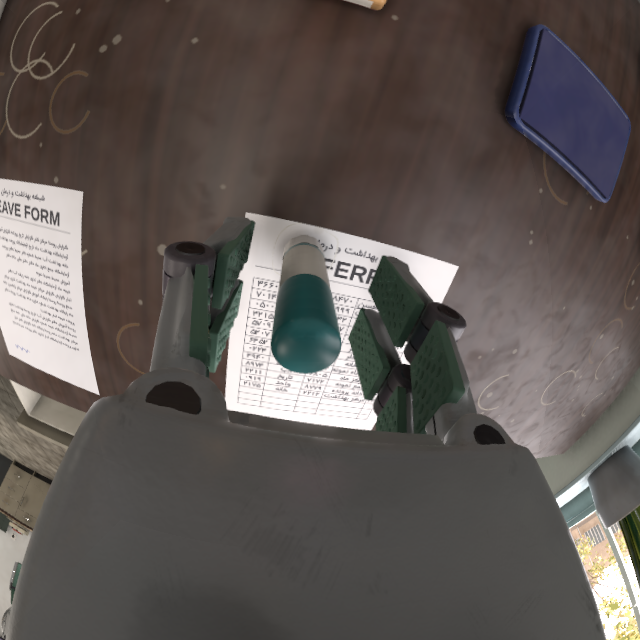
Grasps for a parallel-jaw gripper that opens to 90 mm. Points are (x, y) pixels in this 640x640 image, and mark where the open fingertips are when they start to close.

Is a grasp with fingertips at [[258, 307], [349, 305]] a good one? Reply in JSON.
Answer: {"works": true}

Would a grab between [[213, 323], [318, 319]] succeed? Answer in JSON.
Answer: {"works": false, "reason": "finger_hits_object"}

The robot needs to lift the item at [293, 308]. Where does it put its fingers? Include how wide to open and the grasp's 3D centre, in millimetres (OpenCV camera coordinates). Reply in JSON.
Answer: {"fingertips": [[249, 305], [358, 303]], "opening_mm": 47, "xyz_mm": [-7, -7, 125]}

